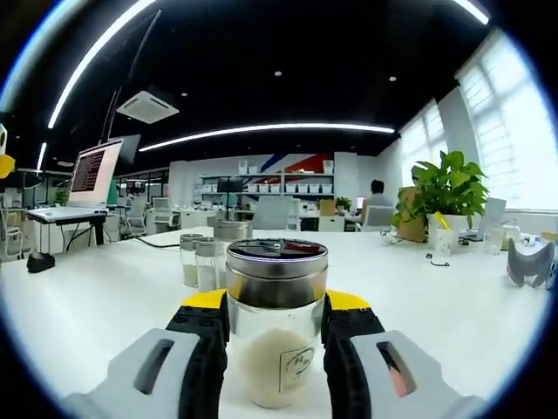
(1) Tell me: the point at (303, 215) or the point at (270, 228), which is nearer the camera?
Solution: The point at (270, 228).
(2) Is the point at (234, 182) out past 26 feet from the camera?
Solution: Nope.
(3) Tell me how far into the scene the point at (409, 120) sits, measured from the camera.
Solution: 9.3 feet.
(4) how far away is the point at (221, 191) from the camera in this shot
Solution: 13.0 feet.
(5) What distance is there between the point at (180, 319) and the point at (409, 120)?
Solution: 14.5 feet.
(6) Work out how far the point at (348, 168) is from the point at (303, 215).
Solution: 9.2 feet.
